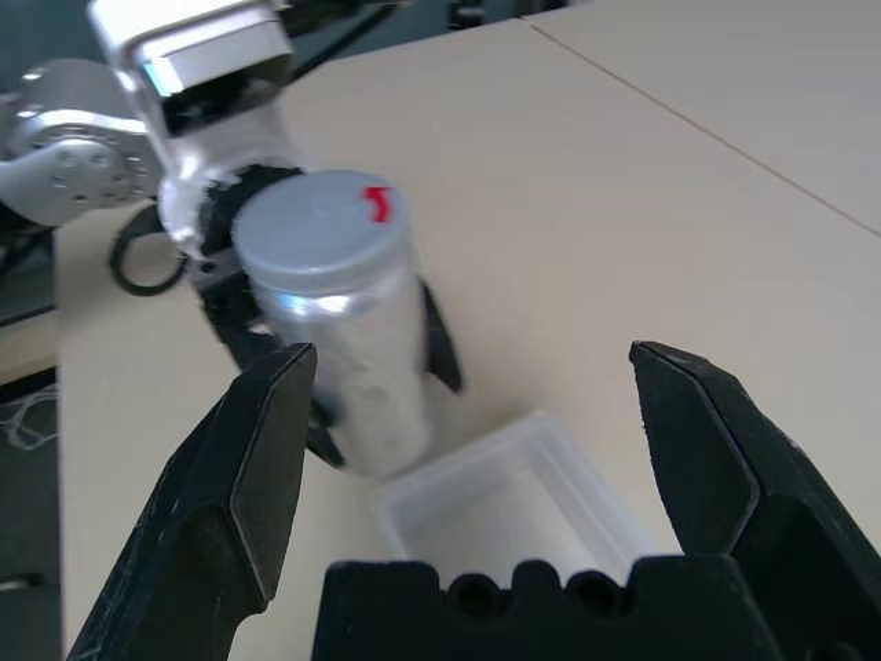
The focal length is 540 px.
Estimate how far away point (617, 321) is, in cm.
35.5
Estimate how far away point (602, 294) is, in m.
0.374
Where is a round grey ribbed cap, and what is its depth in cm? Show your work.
Location: (320, 233)
Opposite edges: (235, 247), (407, 218)
Span in pixels = √((407 − 235)² + (247 − 218)²) = 174 px
Physical span ≈ 4.4 cm
Depth = focal length × physical span / span in pixels = 540 × 4.4 / 174 = 13.7 cm
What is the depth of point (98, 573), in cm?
25.0
